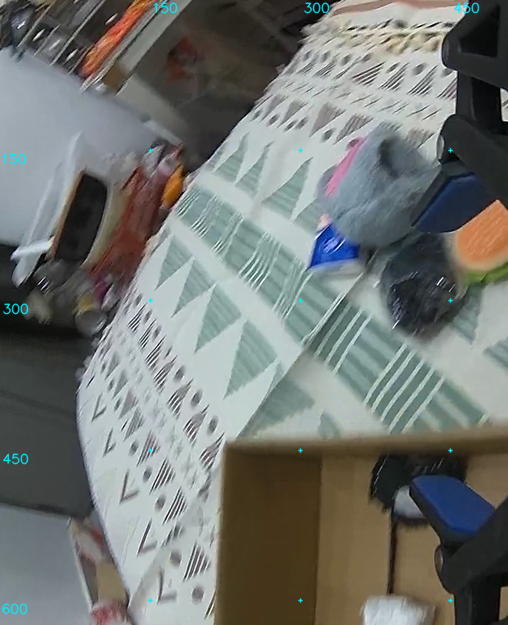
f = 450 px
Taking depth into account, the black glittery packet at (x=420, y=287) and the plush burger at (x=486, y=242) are 0.053m apart.
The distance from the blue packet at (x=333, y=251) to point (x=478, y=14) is 0.276m.
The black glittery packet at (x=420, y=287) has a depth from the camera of 0.272m.
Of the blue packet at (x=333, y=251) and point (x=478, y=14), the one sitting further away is the blue packet at (x=333, y=251).
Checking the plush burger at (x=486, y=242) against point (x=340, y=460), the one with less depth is the plush burger at (x=486, y=242).
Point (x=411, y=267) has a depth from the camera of 0.281m.
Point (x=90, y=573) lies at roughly 1.261m from the camera.
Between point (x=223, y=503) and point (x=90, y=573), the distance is 1.368m.
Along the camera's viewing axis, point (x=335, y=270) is 0.352m out.
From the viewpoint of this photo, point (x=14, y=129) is 0.874m away.
